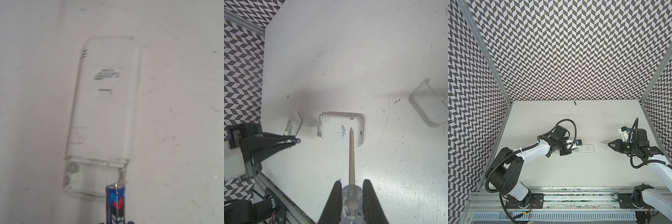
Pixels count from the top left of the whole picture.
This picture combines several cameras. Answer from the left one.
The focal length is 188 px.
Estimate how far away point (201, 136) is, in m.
0.152
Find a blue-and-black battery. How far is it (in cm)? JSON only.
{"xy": [115, 212], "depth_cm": 8.2}
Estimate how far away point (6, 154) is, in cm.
19.0
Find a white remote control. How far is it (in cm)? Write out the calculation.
Position in the image: (104, 103)
Endpoints: (71, 111), (135, 120)
Apparent size = sqrt((135 - 71)^2 + (120 - 111)^2) = 65 px
Real size ≈ 6.1 cm
Distance from the camera = focal length * real size / apparent size = 188 * 6.1 / 65 = 17.6 cm
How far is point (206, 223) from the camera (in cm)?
14.1
